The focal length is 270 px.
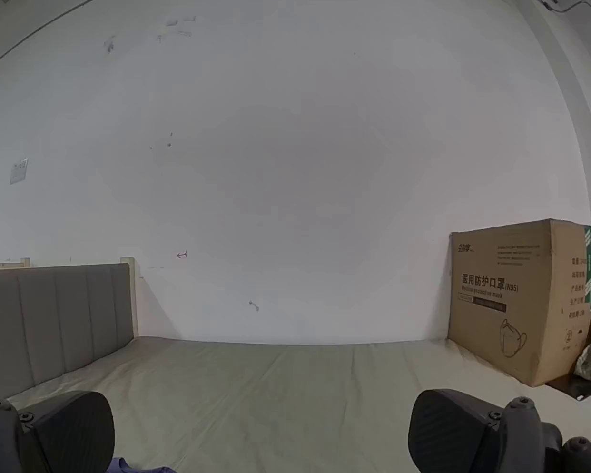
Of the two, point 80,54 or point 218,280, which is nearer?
point 218,280

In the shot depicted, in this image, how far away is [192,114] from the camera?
1200 millimetres

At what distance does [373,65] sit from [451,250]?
1.003 meters

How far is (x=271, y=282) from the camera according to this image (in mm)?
1144

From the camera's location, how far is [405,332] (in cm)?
113.1

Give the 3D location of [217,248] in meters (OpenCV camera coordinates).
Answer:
(-0.342, 0.051, 1.154)

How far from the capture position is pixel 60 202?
116.2 centimetres

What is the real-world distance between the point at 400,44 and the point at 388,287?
133.9cm

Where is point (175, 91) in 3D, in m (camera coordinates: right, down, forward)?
(-0.606, -0.789, 1.211)

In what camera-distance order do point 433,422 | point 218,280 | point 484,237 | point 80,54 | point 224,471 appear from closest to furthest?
point 433,422 → point 224,471 → point 484,237 → point 218,280 → point 80,54

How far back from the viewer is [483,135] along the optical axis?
119.7 cm

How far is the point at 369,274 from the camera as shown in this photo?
114.9 centimetres

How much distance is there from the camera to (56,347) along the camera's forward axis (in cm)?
56.8

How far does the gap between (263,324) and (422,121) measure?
4.081ft

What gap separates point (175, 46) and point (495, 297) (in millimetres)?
1992

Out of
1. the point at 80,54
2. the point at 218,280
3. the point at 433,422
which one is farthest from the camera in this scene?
the point at 80,54

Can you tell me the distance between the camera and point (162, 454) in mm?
347

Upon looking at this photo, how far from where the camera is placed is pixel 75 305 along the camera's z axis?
0.695 m

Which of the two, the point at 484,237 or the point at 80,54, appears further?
the point at 80,54

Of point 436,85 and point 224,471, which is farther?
point 436,85

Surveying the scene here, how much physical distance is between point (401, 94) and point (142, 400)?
1633 millimetres

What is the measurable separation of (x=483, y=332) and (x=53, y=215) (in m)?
2.243

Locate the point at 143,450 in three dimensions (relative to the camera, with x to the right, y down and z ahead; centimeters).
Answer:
(-27.9, 40.6, 34.4)
